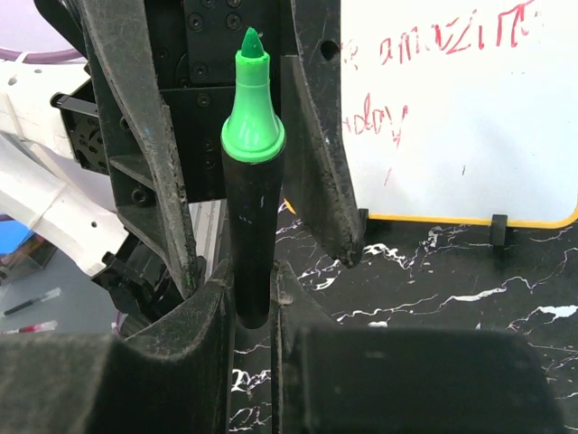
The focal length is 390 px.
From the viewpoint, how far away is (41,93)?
262 mm

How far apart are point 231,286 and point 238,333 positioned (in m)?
0.382

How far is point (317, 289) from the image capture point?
475 millimetres

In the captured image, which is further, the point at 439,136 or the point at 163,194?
the point at 439,136

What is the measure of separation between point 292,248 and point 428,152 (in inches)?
8.50

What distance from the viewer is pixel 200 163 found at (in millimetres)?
168

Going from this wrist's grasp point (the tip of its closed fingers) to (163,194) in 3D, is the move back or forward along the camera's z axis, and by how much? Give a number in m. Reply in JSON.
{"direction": "back", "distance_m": 0.036}

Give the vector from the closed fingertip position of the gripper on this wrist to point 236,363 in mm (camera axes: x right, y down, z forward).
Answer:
(-48, 149, 298)

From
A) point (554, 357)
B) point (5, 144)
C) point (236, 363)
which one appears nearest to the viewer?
point (554, 357)

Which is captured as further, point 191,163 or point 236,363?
point 236,363

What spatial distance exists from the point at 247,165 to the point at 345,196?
0.039m

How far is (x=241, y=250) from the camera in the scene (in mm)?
118

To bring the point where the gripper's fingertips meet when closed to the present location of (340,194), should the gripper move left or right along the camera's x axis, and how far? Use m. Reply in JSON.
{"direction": "right", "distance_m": 0.029}

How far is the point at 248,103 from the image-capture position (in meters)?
0.093

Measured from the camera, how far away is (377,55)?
0.461 m

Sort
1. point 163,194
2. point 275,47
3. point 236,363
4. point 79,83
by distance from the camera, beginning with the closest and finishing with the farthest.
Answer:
point 163,194
point 275,47
point 79,83
point 236,363

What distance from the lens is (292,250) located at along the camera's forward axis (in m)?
0.541

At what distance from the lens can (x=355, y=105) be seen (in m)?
0.485

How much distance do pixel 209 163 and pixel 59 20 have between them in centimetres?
14.4

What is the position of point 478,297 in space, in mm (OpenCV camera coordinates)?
(187, 80, 391)

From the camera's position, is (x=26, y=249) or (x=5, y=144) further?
(x=26, y=249)

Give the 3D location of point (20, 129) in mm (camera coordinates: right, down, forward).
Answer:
(-204, -66, 289)

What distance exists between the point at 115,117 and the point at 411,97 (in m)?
0.369

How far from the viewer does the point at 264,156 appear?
0.315 ft

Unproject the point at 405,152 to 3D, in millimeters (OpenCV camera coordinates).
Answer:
(132, -74, 453)

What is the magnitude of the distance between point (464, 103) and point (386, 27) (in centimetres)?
12.9

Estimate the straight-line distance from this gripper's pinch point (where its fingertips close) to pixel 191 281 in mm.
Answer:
41
